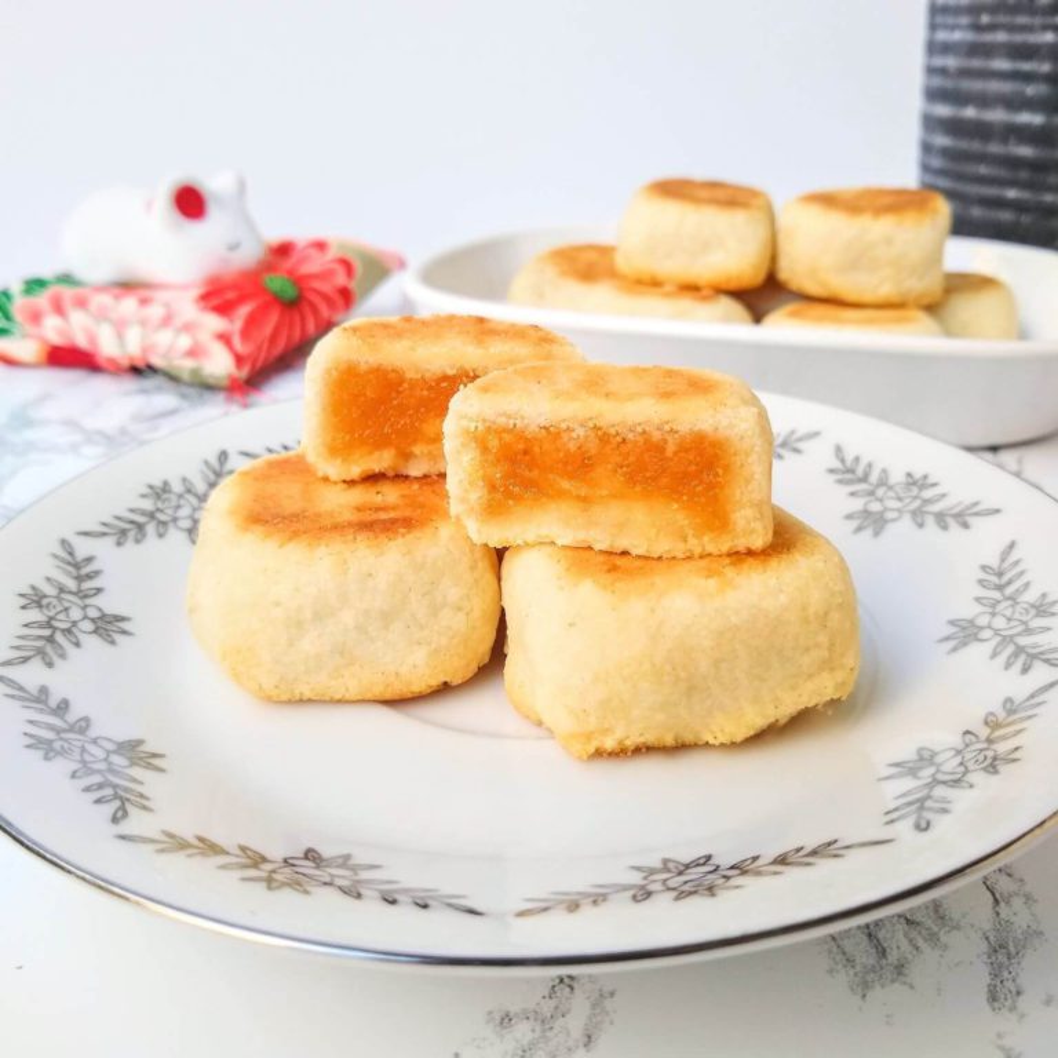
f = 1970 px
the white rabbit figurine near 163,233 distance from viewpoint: 49.0 cm
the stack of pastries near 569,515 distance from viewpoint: 30.6 cm
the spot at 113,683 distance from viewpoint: 31.3 cm
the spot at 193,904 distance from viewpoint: 26.5 cm
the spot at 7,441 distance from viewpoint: 45.5 cm
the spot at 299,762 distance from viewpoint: 30.3 cm
